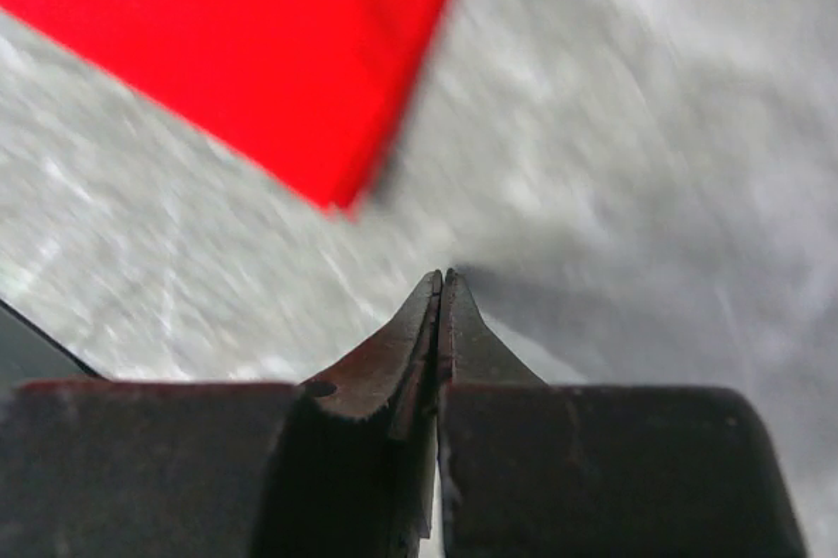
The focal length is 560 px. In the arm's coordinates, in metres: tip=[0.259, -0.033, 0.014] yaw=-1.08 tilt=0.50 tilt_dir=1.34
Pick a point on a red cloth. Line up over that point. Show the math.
Red cloth: pixel (272, 7)
Going straight down, the gripper lands at: (450, 275)
Gap right in the picture ≈ -0.043 m
Gap up in the picture ≈ 0.067 m
Picture right, in the arm's axes = (cos(yaw), sin(yaw)) = (cos(-1.08), sin(-1.08)) = (0.471, -0.882)
Picture up, in the arm's axes = (-sin(yaw), cos(yaw)) = (0.882, 0.471)
Move = gap right * picture right + gap up * picture up = -0.043 * (0.471, -0.882) + 0.067 * (0.882, 0.471) = (0.039, 0.069) m
Target = tip + move = (0.259, -0.033) + (0.039, 0.069) = (0.298, 0.036) m
Length of the move = sqrt(0.039^2 + 0.069^2) = 0.079 m
Lined up to begin with (within 0.02 m)? 0.079 >= 0.02, so no
